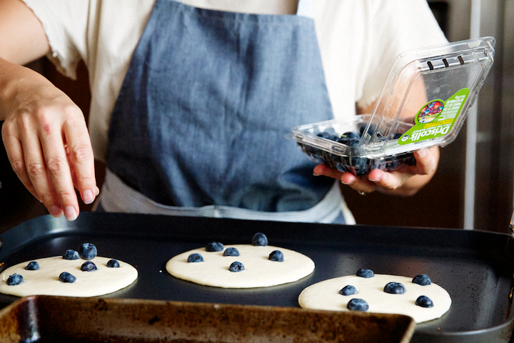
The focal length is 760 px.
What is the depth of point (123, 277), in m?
0.656
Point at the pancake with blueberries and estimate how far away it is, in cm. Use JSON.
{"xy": [380, 295], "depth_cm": 62.6}
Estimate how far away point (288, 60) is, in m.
0.799
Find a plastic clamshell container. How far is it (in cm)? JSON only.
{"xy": [406, 110], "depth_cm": 64.5}
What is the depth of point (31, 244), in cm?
74.7
